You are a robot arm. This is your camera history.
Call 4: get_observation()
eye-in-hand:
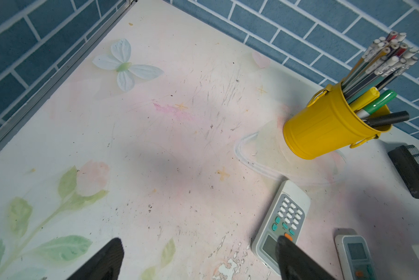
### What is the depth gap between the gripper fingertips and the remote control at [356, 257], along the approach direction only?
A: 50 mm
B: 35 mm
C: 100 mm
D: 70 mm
C

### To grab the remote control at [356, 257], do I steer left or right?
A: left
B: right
B

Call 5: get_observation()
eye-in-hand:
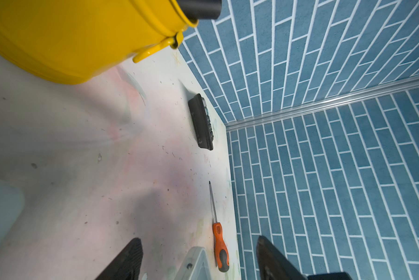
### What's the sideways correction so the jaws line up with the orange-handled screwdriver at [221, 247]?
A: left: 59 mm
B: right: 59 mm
B

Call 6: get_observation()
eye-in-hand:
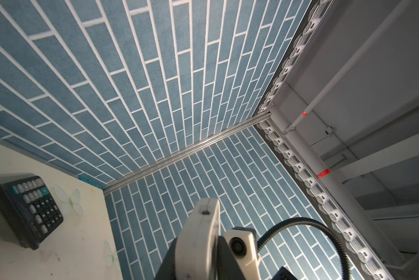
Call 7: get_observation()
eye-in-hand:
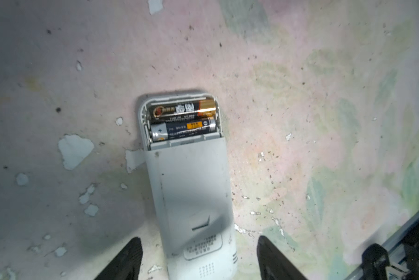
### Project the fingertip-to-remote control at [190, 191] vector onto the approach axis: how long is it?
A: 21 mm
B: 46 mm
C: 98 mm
A

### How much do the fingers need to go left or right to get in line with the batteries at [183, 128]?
left: 8 mm

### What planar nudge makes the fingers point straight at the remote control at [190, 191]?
left: 4 mm, then up: 19 mm

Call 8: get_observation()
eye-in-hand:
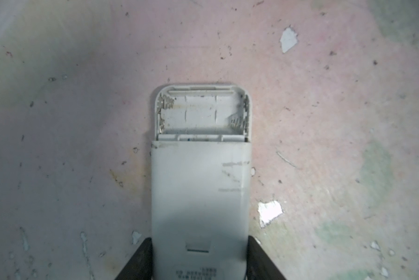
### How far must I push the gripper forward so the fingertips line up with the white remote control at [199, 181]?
7 mm

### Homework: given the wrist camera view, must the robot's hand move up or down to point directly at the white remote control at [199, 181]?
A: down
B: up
B

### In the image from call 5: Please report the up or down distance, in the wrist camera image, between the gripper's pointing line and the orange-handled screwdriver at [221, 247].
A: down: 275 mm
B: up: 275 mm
A

